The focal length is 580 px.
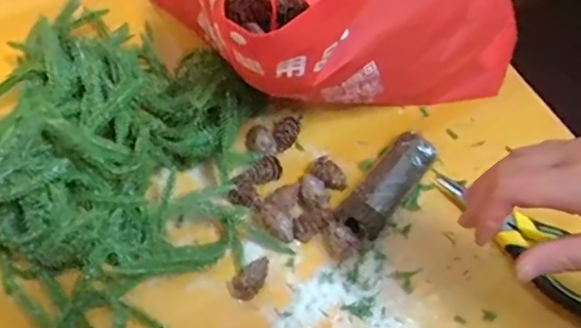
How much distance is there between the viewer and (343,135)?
55.1 cm

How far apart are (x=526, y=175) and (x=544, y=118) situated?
0.297 m

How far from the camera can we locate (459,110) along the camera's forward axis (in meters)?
0.566

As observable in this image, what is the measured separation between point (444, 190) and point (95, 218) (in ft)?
0.969

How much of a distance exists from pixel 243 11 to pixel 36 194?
21.8 cm

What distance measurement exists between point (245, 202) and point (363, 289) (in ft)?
0.405

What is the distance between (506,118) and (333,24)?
25.2cm

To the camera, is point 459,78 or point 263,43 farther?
point 459,78

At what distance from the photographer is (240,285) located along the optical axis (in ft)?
1.498

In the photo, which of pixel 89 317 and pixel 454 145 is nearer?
pixel 89 317

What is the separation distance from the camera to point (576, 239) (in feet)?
0.952

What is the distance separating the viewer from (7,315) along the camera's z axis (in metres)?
0.461

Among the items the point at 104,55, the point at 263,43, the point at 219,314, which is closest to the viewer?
the point at 263,43

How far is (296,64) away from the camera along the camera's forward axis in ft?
1.325

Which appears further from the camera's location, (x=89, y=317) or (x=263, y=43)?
(x=89, y=317)

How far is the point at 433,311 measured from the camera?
0.465 metres

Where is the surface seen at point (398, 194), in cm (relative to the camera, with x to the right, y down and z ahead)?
(9.1, 2.6, 49.1)

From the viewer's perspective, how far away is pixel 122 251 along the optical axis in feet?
1.529

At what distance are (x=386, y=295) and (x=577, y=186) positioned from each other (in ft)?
0.723

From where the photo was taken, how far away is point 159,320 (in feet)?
1.497

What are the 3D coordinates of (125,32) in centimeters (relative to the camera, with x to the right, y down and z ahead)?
(-17.2, -13.6, 60.4)

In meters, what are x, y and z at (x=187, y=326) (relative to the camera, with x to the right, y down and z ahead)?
(-0.080, 0.127, 0.455)

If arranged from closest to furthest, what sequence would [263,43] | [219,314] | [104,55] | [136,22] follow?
[263,43], [219,314], [104,55], [136,22]
